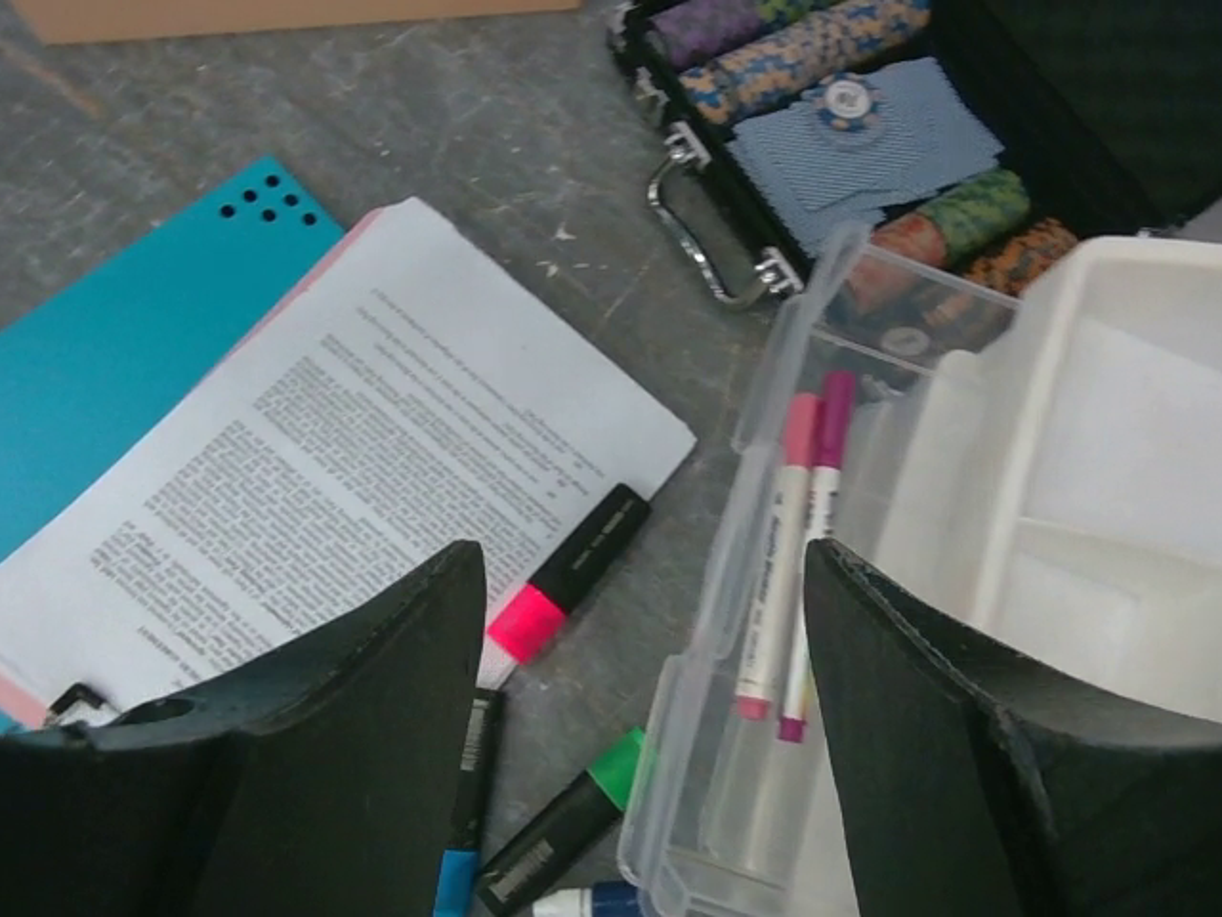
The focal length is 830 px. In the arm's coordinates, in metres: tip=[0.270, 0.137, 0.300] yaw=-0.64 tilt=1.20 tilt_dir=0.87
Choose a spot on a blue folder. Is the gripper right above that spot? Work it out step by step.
Blue folder: at (69, 383)
Going straight down, the gripper lands at: (563, 665)
Gap right in the picture ≈ -0.252 m
Gap up in the picture ≈ 0.133 m
Picture right, in the arm's axes = (cos(yaw), sin(yaw)) = (cos(-0.64), sin(-0.64)) = (0.802, -0.597)
Picture up, in the arm's axes = (-sin(yaw), cos(yaw)) = (0.597, 0.802)
Move = gap right * picture right + gap up * picture up = -0.252 * (0.802, -0.597) + 0.133 * (0.597, 0.802) = (-0.123, 0.257) m
Goal = tip + move = (0.270, 0.137) + (-0.123, 0.257) = (0.147, 0.394) m
Length of the move = sqrt((-0.123)^2 + 0.257^2) = 0.285 m
Lined up (within 0.02 m)? 0.285 >= 0.02, so no
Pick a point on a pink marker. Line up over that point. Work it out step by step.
Pink marker: at (772, 612)
Going straight down, the gripper lands at: (563, 665)
Gap right in the picture ≈ 0.066 m
Gap up in the picture ≈ 0.008 m
Picture right, in the arm's axes = (cos(yaw), sin(yaw)) = (cos(-0.64), sin(-0.64)) = (0.802, -0.597)
Picture up, in the arm's axes = (-sin(yaw), cos(yaw)) = (0.597, 0.802)
Move = gap right * picture right + gap up * picture up = 0.066 * (0.802, -0.597) + 0.008 * (0.597, 0.802) = (0.058, -0.033) m
Goal = tip + move = (0.270, 0.137) + (0.058, -0.033) = (0.328, 0.104) m
Length of the move = sqrt(0.058^2 + (-0.033)^2) = 0.067 m
Lined up to begin with (within 0.02 m)? 0.067 >= 0.02, so no
